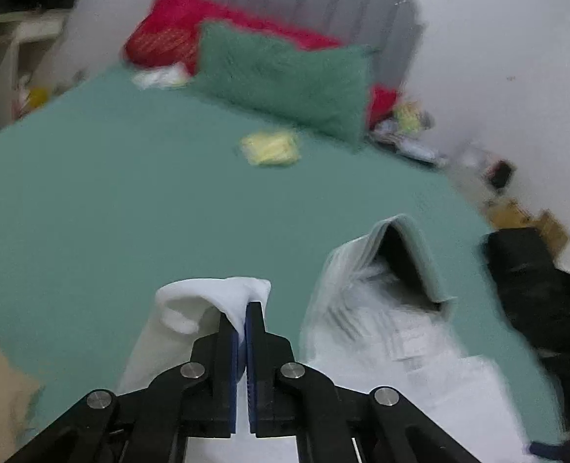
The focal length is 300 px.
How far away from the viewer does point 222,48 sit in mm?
889

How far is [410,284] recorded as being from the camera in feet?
1.293

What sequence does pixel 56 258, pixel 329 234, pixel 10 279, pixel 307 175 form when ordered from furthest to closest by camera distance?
pixel 307 175, pixel 329 234, pixel 56 258, pixel 10 279

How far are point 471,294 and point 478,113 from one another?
1968 mm

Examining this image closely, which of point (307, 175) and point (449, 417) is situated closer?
point (449, 417)

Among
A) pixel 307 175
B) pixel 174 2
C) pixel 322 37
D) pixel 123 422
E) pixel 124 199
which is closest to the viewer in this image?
pixel 123 422

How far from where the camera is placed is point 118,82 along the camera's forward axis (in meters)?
0.800

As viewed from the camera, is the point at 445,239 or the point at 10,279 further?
the point at 445,239

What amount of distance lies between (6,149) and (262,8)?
1377 millimetres

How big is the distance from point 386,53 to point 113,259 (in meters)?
1.720

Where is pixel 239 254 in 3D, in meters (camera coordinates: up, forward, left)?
(-0.027, 0.362, 0.055)

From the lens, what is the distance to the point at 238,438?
0.193 metres

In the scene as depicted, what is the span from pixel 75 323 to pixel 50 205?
18.5 centimetres

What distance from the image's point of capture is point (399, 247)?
0.366 m

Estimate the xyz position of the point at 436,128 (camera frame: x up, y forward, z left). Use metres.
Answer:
(0.704, 1.846, -1.084)

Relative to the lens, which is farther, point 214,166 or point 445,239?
point 445,239

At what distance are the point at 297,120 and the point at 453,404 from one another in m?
0.845

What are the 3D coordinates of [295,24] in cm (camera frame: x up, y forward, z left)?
(105.8, 129.9, -9.3)

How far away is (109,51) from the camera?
1.220 m

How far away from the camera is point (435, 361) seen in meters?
0.325

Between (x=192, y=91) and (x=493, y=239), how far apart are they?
102.8 cm

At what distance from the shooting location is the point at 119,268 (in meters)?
0.276

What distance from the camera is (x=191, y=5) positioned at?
937 millimetres
